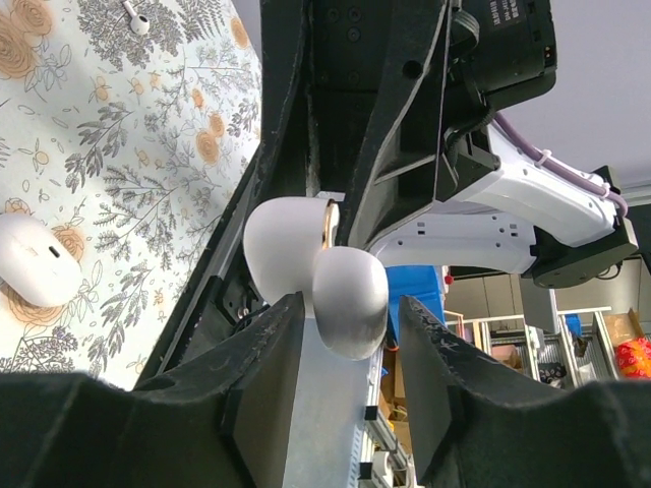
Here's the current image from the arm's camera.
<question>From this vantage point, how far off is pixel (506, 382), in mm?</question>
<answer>73 millimeters.</answer>
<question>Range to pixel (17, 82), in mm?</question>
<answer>317 millimeters.</answer>
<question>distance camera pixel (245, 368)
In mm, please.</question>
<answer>84 millimeters.</answer>
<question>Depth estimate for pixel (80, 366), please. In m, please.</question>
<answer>0.325 meters.</answer>
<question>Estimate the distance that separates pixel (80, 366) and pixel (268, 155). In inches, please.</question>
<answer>9.9 inches.</answer>
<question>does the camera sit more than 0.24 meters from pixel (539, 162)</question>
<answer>Yes.</answer>
